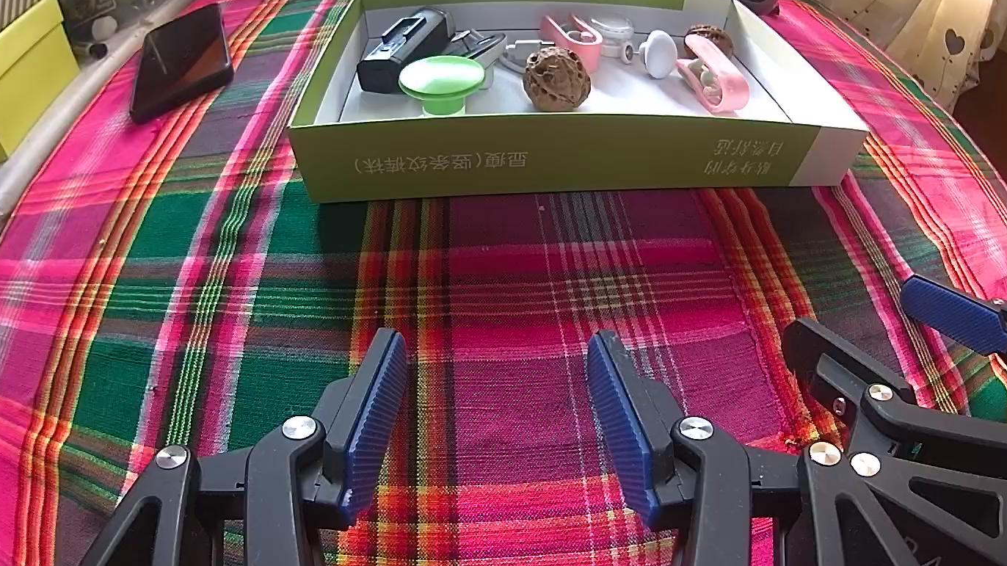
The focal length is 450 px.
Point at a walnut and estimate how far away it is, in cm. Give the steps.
Position in the image: (555, 77)
Opposite edges: (528, 95), (582, 64)
Apparent span = sqrt((582 - 528)^2 + (95 - 64)^2) = 62 px
True span: about 2.7 cm
Distance = focal length * true span / apparent span = 450 * 2.7 / 62 = 19.6 cm
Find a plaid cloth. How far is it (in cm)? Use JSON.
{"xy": [167, 289], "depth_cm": 13.8}
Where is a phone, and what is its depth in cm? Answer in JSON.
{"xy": [184, 60], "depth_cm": 24.2}
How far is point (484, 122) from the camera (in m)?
0.141
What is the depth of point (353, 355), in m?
0.126
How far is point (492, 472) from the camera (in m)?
0.104
